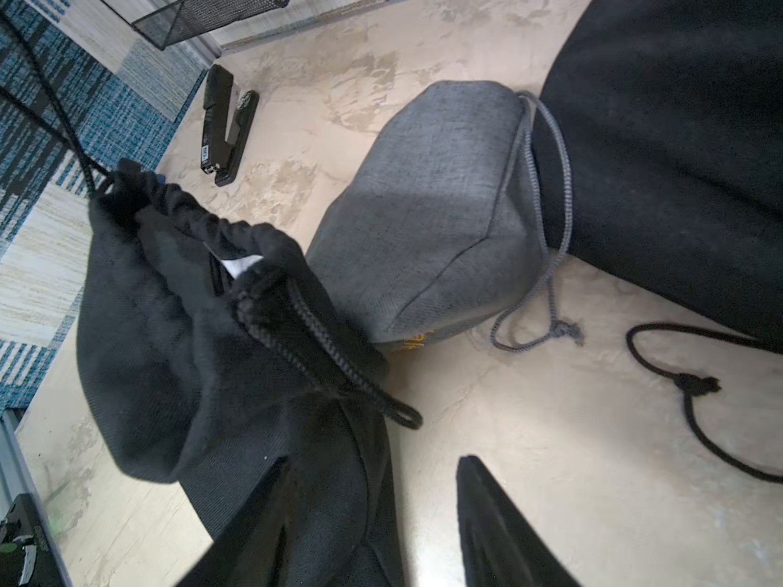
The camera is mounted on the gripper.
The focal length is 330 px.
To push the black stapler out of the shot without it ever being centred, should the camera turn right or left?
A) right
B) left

A

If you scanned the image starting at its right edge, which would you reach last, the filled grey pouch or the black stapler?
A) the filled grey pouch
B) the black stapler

B

